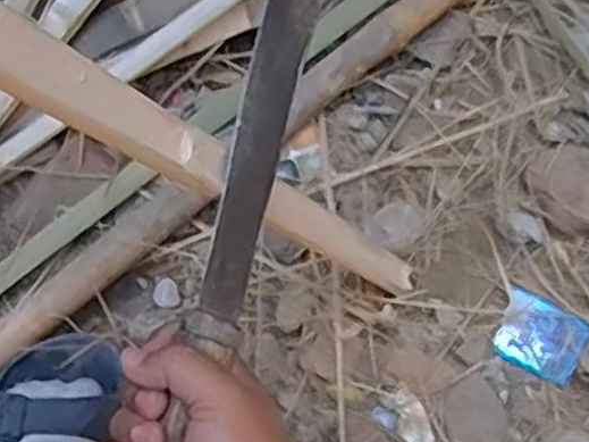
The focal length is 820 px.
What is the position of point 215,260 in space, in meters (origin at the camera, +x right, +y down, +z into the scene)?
(-0.042, 0.021, 0.435)

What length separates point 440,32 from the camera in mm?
789

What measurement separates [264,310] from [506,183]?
0.250 meters

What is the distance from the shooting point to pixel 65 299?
0.679m

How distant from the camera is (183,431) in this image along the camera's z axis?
40.0 cm

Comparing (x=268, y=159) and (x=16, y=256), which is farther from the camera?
(x=16, y=256)

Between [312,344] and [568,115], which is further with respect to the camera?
[568,115]

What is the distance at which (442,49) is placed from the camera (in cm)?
78.6

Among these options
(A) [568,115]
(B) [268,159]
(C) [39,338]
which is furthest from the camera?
(A) [568,115]

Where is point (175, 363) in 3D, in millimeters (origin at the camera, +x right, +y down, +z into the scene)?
(-57, 68, 390)

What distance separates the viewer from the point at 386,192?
75.9 cm

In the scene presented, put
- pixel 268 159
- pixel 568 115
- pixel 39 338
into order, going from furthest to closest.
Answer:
pixel 568 115
pixel 39 338
pixel 268 159

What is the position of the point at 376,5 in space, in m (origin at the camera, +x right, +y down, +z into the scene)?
(0.073, -0.194, 0.753)

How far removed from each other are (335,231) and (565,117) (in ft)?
1.014

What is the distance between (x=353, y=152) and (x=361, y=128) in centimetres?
2.9

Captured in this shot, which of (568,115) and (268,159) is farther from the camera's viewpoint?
(568,115)

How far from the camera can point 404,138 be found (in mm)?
759

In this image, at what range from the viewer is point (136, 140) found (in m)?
0.382

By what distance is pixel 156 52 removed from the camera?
0.716 m

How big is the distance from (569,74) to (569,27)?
4.5 centimetres

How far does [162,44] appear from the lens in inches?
28.18

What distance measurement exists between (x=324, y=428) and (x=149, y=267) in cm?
20.9

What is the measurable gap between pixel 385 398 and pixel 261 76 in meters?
0.338
